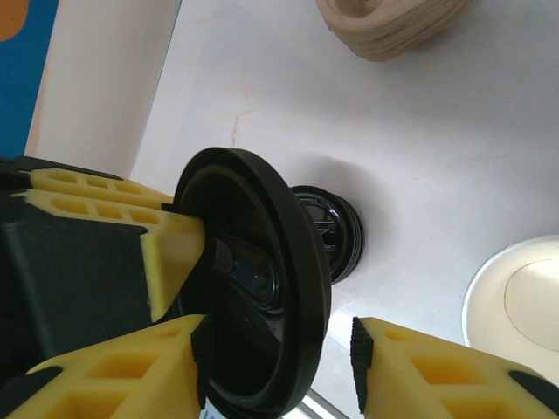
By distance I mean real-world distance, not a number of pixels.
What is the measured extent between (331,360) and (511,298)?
16.3cm

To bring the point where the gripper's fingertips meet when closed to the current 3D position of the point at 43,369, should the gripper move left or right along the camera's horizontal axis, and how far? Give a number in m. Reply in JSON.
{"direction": "left", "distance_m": 0.045}

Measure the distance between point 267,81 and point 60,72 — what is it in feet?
1.077

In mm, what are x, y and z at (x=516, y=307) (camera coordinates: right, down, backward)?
(171, 70, -244)

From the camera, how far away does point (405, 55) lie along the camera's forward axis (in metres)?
0.310

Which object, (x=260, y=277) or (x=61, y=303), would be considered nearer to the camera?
(x=61, y=303)

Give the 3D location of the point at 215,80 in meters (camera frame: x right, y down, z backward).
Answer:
(-0.084, -0.173, -0.458)

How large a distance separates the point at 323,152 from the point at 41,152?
17.26 inches

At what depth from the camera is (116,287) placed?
108 millimetres

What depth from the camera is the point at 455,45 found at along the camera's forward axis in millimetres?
286

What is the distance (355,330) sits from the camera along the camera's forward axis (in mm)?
90

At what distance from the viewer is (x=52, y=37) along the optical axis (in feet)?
1.578

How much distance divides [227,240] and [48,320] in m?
0.065

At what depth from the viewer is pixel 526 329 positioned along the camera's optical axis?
0.788ft

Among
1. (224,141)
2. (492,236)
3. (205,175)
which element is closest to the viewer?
(205,175)

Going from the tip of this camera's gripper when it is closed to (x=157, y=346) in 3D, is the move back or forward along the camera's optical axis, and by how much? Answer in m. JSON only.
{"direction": "back", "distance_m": 0.022}

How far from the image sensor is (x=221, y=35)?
459 millimetres

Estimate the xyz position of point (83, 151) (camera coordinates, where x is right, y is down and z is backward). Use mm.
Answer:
(-321, -96, -563)

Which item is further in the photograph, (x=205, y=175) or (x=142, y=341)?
(x=205, y=175)

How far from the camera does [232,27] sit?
1.469 ft

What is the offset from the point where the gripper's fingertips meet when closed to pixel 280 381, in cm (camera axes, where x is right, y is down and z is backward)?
(-0.1, 1.4, -0.1)

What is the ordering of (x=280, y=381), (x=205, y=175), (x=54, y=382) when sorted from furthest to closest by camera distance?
(x=205, y=175), (x=280, y=381), (x=54, y=382)

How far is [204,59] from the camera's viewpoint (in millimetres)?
476

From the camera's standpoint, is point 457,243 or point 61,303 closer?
point 61,303

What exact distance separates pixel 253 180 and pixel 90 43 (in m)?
0.564

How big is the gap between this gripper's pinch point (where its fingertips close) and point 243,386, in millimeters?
33

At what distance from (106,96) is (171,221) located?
1.753ft
